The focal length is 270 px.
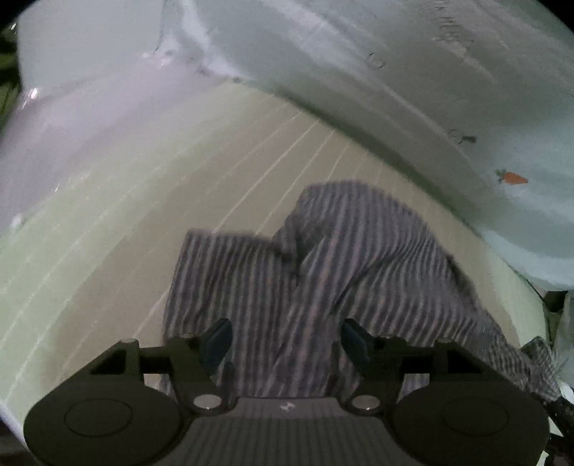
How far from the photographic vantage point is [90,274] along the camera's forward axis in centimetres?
19.9

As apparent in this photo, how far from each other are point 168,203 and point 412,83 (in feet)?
1.34

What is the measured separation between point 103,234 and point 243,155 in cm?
21.6

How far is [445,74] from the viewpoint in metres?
0.29

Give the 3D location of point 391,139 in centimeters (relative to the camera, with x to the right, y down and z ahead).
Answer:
(19.2, -21.9, 44.0)

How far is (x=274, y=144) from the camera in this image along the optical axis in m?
0.39

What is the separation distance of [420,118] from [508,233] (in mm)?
353

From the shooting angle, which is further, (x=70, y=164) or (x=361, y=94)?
(x=361, y=94)

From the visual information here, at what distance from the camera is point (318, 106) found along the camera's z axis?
46.1 cm

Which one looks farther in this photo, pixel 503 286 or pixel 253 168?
pixel 503 286

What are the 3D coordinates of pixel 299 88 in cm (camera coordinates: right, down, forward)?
(2.0, -32.9, 44.7)

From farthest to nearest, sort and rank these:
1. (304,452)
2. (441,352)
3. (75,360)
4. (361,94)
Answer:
(361,94), (75,360), (441,352), (304,452)

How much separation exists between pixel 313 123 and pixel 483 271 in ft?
1.51

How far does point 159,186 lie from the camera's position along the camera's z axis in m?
0.28

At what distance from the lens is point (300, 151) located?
401 millimetres

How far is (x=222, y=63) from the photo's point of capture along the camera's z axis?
0.45m

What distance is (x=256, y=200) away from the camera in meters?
0.32

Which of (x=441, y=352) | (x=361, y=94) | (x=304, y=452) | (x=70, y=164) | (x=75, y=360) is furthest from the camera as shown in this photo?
(x=361, y=94)

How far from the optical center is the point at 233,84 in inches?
17.95

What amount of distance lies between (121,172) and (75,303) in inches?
6.57

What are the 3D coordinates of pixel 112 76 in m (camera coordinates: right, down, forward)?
(-0.355, -0.362, 0.354)

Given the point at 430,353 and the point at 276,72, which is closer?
the point at 430,353

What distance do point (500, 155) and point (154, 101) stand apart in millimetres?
606
